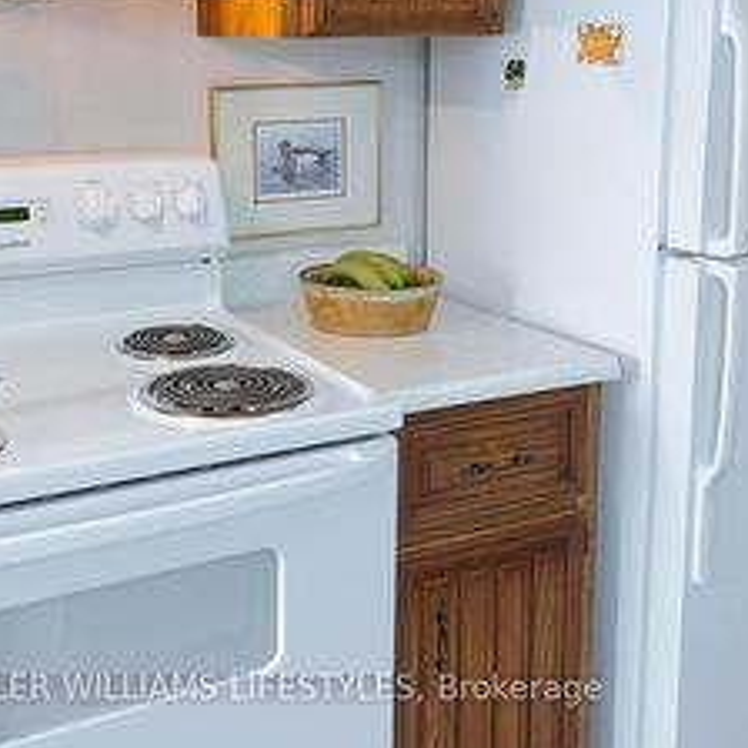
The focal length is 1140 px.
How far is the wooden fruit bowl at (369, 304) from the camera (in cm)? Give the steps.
Opposite edges: (301, 299), (434, 314)
True size ≈ 23.1 cm
Size in the image = √((434 - 301)² + (314 - 299)²) = 134 px
Distance = focal length · true size / size in the image = 1140 · 23.1 / 134 = 196.5 cm
